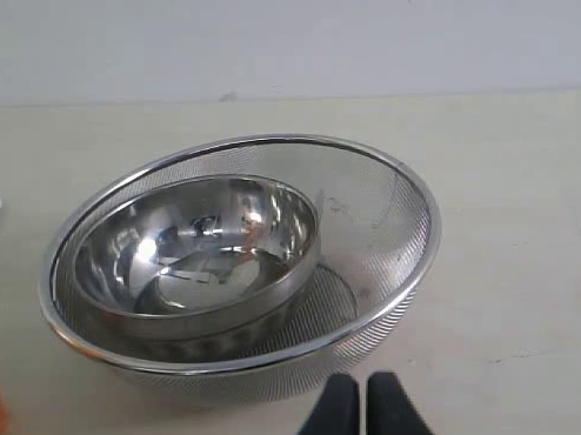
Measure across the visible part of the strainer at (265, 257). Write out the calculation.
Actual size ≈ 17.2 cm
Endpoints: (50, 246), (428, 267)
Size in pixels = √((428 - 50)² + (267 - 246)²) = 379 px
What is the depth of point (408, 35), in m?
0.558
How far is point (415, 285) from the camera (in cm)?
24.3
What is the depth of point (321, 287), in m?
0.347
